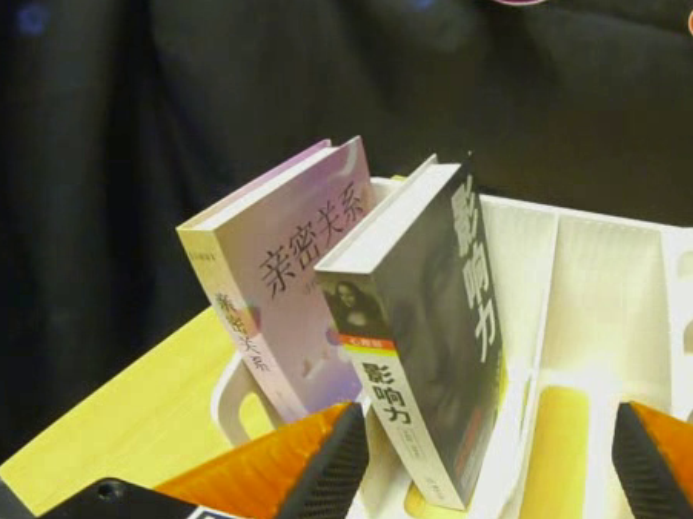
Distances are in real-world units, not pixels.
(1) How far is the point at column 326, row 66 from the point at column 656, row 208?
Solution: Roughly 51.0 cm.
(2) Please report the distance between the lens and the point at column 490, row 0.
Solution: About 47.8 cm from the camera.
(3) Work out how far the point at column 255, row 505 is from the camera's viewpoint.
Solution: Roughly 9.8 cm.
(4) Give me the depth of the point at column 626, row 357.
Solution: I'd estimate 39.4 cm.
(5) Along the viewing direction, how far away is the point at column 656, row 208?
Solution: Approximately 54.4 cm.
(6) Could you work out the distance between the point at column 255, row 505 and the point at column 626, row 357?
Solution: It comes to 40.7 cm.
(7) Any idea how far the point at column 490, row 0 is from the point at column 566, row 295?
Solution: About 39.2 cm, straight-line.
